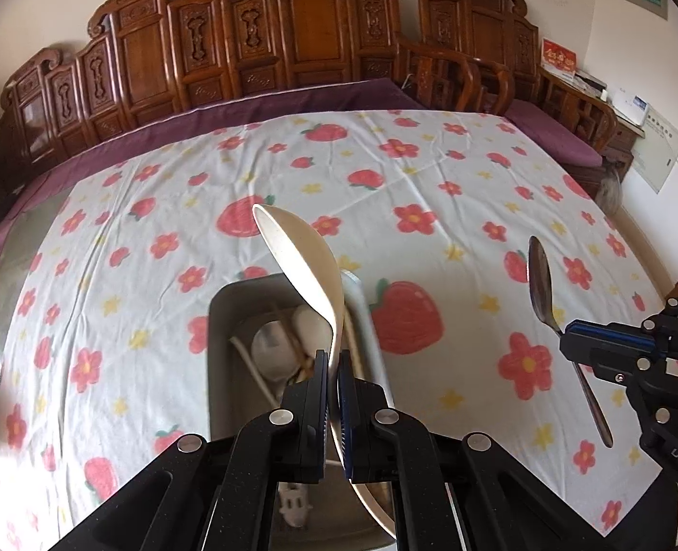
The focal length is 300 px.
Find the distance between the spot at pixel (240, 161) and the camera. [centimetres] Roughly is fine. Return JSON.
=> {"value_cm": 44}
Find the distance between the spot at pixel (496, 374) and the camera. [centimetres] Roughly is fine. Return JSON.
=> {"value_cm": 23}
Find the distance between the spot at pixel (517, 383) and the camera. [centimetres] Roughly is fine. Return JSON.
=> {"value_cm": 23}
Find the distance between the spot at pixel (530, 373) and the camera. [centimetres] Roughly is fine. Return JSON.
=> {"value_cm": 23}
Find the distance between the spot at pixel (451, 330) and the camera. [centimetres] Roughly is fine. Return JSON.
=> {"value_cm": 26}
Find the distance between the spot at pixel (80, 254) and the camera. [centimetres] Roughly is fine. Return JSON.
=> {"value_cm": 33}
